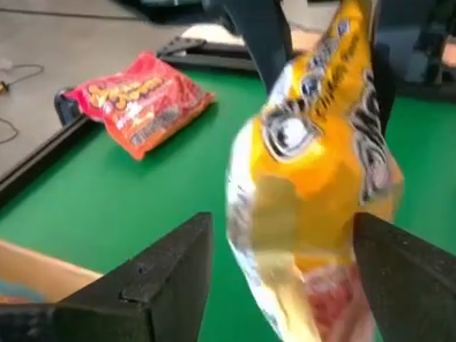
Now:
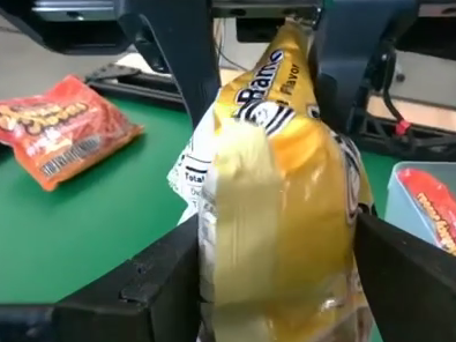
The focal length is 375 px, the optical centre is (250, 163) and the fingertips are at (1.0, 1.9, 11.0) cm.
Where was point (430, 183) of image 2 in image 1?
out of view
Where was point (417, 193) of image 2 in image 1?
out of view
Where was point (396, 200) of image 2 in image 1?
out of view
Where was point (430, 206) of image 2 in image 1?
out of view
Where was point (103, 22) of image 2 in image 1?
[192, 4]
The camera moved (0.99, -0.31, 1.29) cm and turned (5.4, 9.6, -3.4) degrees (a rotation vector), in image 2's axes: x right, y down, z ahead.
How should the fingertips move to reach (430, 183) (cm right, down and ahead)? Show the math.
In image 1: out of view, so can't triangulate
Depth by eye: about 29.2 cm
Right of the camera = (x - centre x) * depth / focal length = (430 - 250) * 29.2 / 375 = 14.0 cm
Down from the camera = (y - centre y) * depth / focal length = (183 - 163) * 29.2 / 375 = 1.6 cm
From the fingertips = (right, down, depth) - fingertips = (14.0, 1.6, 29.2) - (1.0, 1.9, 11.0) = (13.0, -0.3, 18.2) cm
Between the fingers? no
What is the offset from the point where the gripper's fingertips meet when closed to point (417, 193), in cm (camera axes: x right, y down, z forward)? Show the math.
In image 1: out of view, so can't triangulate
Depth by eye: about 29.1 cm
Right of the camera: about 13.1 cm
Down from the camera: about 2.4 cm
From the fingertips = (right, down, depth) - fingertips = (13.1, 2.4, 29.1) - (1.0, 1.9, 11.0) = (12.1, 0.5, 18.1) cm
Between the fingers? no
